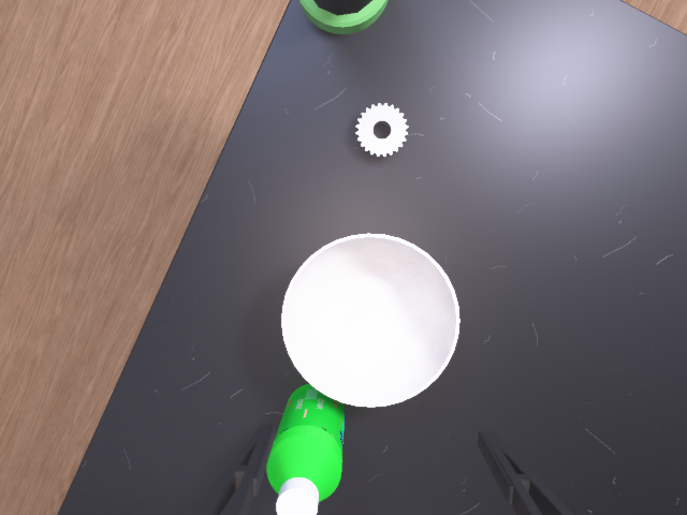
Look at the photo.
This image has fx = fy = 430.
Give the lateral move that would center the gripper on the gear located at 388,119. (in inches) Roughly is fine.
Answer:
right 1
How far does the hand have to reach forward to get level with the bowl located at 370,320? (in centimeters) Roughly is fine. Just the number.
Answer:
31
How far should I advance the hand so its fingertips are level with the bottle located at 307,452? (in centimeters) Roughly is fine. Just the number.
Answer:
20
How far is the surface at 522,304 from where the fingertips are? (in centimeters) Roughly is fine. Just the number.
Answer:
36
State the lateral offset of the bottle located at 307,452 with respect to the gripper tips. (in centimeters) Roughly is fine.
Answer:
left 4
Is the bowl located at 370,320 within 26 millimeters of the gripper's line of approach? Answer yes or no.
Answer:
No.
